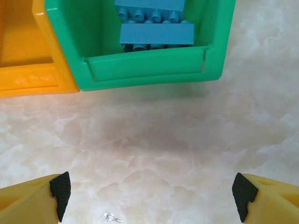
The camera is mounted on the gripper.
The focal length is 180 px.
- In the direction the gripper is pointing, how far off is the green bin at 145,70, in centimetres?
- Approx. 8.0cm.
